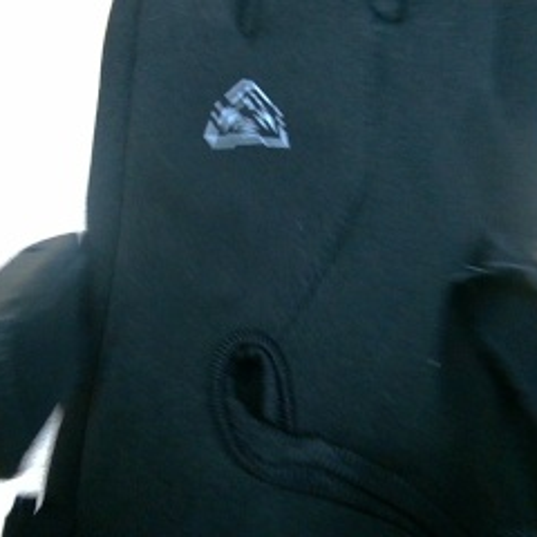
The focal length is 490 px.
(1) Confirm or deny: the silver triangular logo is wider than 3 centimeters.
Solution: No.
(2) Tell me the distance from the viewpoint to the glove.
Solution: 11.9 centimeters.
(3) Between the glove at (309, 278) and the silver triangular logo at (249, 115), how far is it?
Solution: 4.6 centimeters.
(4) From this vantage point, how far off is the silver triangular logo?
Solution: 12.7 centimeters.
